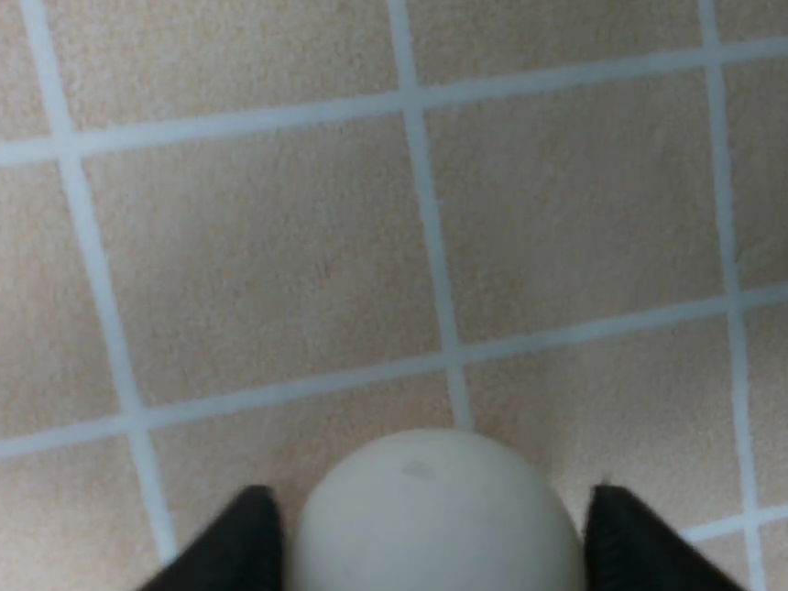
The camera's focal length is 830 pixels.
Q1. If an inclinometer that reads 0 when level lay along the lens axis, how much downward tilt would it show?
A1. 78°

